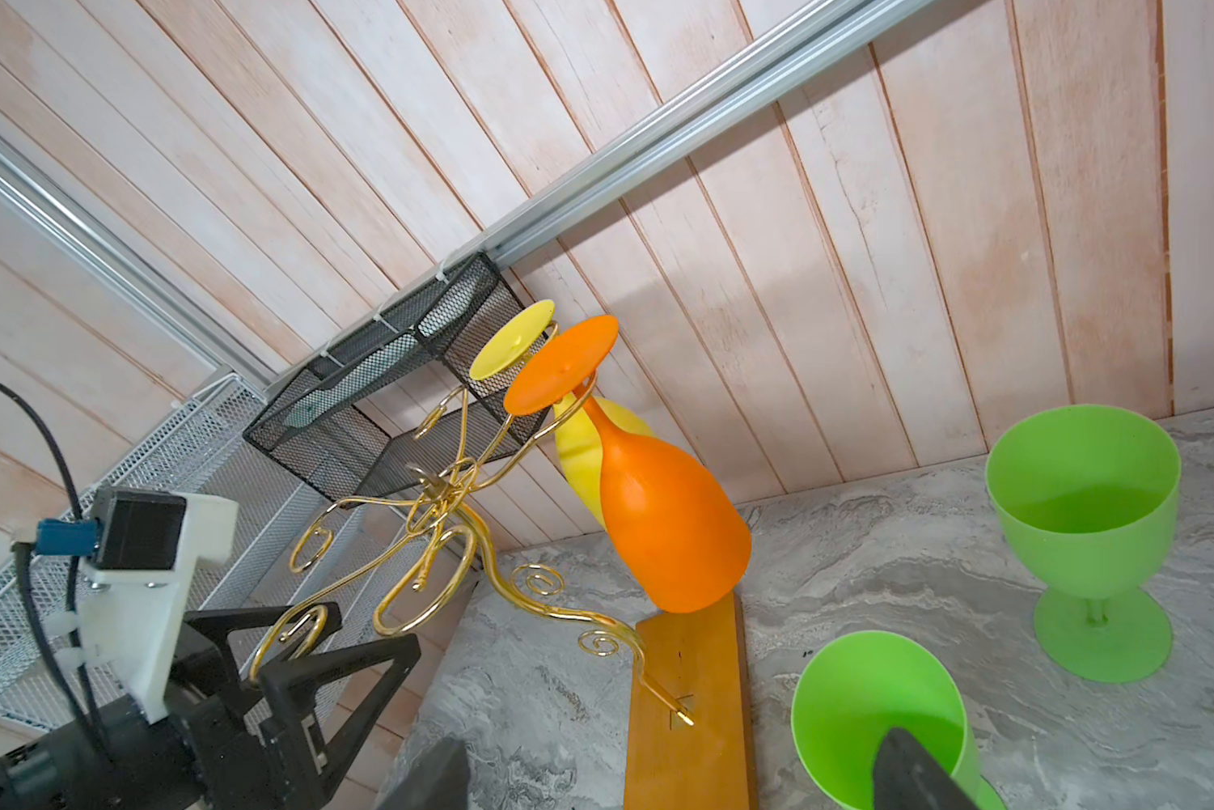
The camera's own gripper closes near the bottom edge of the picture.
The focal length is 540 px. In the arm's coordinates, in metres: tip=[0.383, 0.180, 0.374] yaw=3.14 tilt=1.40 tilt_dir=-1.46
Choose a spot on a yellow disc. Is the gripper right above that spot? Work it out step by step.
Yellow disc: at (514, 338)
Where the gripper would land: below the picture
Gap right in the picture ≈ -0.132 m
Gap up in the picture ≈ 0.309 m
Picture right, in the arm's axes = (cos(yaw), sin(yaw)) = (cos(3.14), sin(3.14)) = (-1.000, 0.002)
Picture up, in the arm's axes = (-sin(yaw), cos(yaw)) = (-0.002, -1.000)
Move = gap right * picture right + gap up * picture up = -0.132 * (-1.000, 0.002) + 0.309 * (-0.002, -1.000) = (0.131, -0.309) m
Goal = tip + move = (0.383, 0.180) + (0.131, -0.309) = (0.514, -0.129) m
Distance to move = sqrt(0.131^2 + (-0.309)^2) = 0.336 m
Lined up (within 0.02 m)? 0.336 >= 0.02, so no
